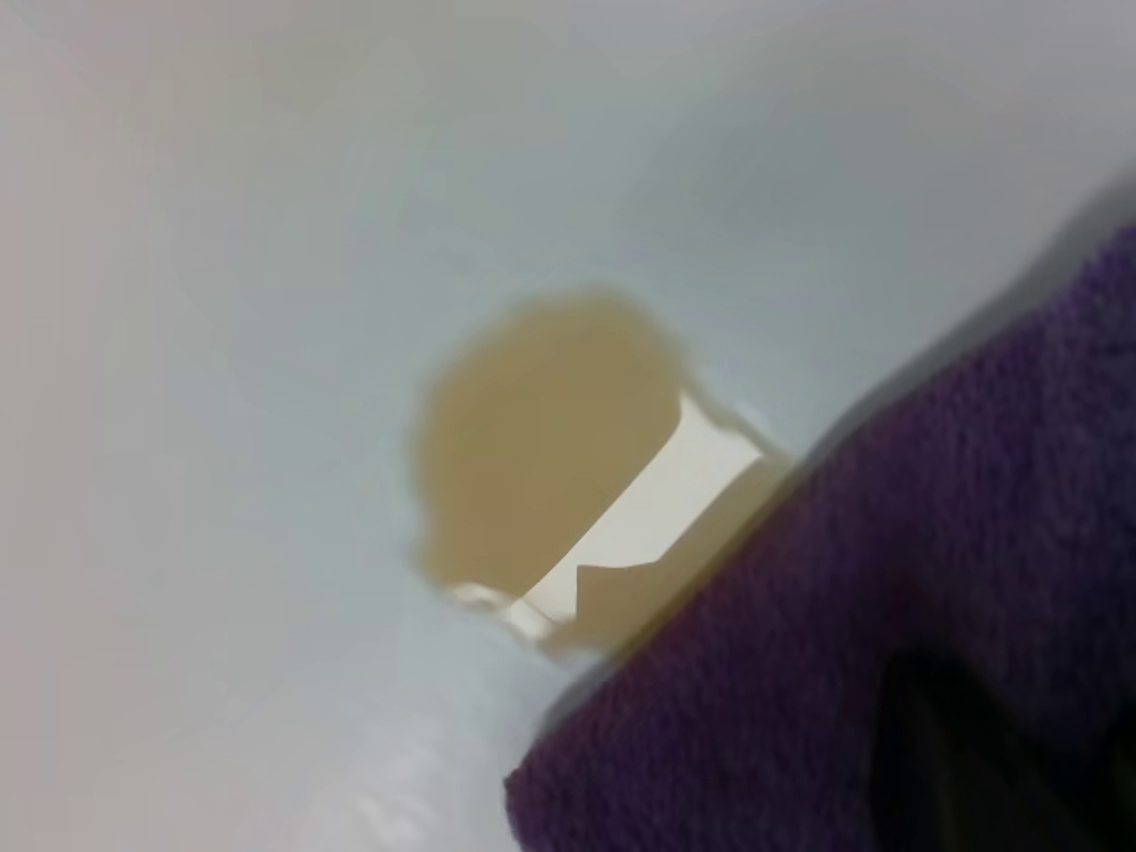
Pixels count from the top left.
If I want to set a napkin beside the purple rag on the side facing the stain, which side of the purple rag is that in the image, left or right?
Left
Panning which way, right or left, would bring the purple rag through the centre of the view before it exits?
Right
